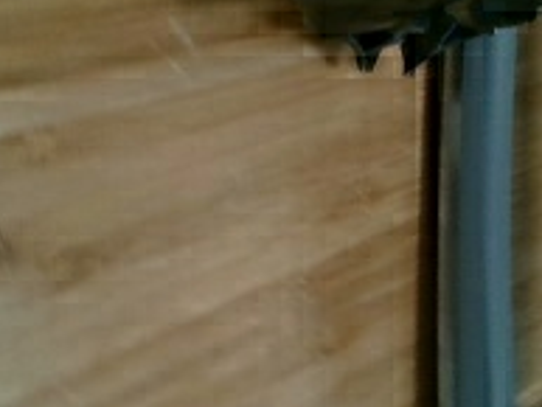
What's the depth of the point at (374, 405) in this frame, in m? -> I'd estimate 0.208m.
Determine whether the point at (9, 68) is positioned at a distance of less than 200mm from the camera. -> Yes.
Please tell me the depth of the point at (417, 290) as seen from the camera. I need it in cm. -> I'd estimate 21.6cm.
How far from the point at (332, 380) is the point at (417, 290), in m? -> The distance is about 0.034m.
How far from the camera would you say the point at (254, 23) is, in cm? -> Somewhere near 18.1cm.
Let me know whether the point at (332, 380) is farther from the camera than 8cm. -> Yes.
